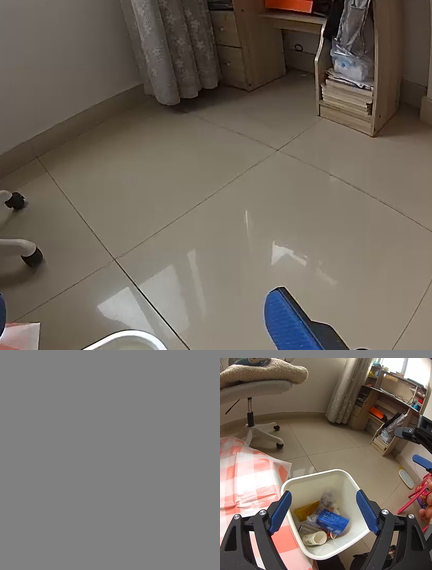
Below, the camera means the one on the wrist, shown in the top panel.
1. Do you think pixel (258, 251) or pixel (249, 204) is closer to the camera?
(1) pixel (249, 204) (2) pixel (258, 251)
2
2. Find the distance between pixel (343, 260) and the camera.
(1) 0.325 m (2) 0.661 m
2
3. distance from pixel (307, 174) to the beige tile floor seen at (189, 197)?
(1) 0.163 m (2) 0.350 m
2
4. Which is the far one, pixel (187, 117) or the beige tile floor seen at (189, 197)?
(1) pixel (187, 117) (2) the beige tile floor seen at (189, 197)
1
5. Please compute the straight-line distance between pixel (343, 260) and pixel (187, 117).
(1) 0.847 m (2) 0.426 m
1
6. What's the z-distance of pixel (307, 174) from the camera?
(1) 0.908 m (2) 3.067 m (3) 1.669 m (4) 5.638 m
1
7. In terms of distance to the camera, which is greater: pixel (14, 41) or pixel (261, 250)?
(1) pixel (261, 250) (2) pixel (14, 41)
2
